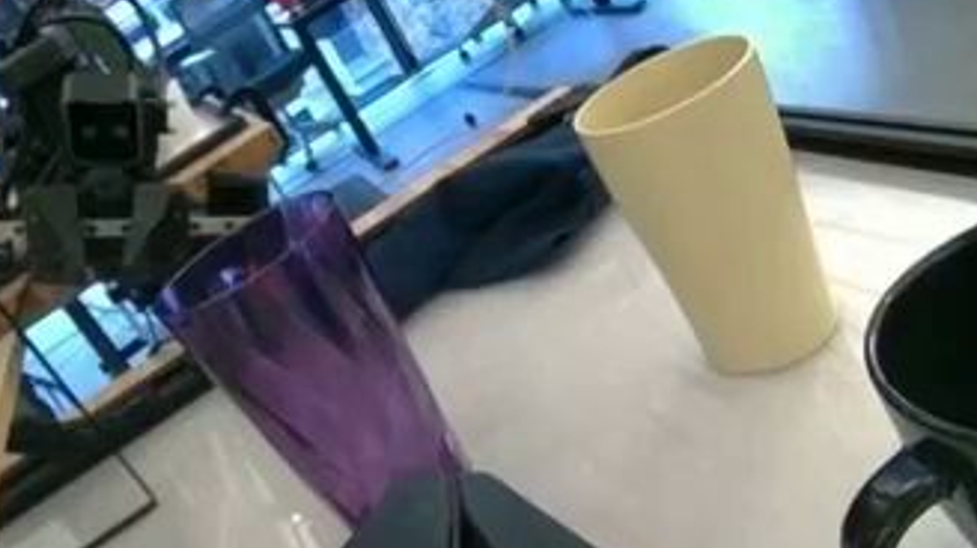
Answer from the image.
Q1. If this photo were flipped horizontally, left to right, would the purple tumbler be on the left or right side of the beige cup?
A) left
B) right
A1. B

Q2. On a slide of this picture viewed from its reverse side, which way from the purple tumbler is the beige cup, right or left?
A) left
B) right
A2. A

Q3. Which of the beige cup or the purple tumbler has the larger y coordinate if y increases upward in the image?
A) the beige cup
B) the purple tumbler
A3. A

